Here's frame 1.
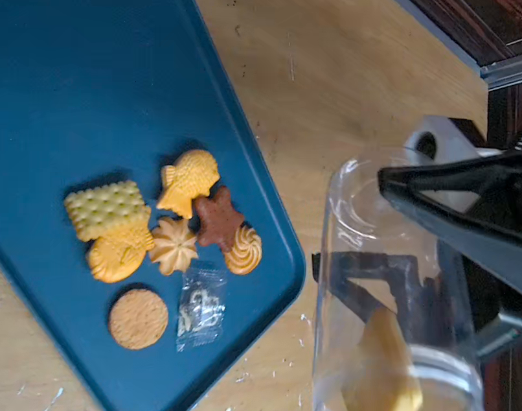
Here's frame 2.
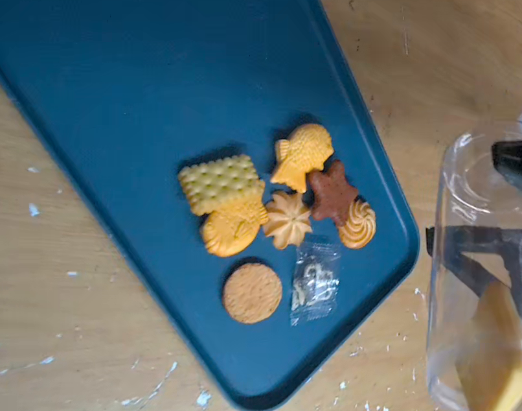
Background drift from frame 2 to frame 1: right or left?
left
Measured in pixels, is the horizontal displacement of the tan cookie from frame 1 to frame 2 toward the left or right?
right
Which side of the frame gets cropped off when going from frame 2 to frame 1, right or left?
left
